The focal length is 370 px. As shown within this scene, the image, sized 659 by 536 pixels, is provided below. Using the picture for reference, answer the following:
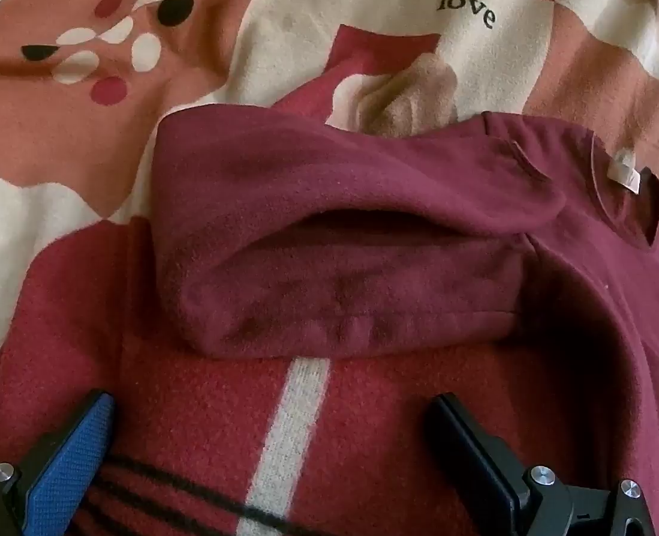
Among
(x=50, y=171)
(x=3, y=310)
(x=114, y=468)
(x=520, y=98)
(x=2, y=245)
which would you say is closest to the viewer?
(x=114, y=468)

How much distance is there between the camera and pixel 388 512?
0.08 meters

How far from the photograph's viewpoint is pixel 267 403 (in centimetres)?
9.6

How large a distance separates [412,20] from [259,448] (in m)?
0.30

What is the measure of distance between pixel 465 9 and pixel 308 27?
4.87 inches

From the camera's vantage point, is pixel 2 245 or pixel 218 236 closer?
pixel 218 236

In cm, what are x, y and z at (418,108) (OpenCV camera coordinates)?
(6.3, -10.7, 23.0)

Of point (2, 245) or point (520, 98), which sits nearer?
point (2, 245)

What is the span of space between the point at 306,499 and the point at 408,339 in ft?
0.19

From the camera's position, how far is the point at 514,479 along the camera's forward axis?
0.226 ft

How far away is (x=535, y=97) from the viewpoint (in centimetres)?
24.8

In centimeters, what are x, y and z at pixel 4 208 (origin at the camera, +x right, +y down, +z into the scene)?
(-16.4, -3.6, 13.6)

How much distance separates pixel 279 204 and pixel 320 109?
13.5cm

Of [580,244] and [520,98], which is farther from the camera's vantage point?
[520,98]

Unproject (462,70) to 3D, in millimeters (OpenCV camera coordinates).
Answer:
(103, -146, 236)

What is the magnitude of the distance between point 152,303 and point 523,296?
135mm

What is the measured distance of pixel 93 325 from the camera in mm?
101

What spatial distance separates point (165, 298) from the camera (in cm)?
8.7

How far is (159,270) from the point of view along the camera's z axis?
8.8cm

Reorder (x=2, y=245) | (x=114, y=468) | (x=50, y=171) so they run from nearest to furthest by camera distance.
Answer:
(x=114, y=468), (x=2, y=245), (x=50, y=171)

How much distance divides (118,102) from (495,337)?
0.886 feet

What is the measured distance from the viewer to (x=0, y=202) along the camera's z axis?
0.450 feet

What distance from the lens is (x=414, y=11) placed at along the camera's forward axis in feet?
0.78
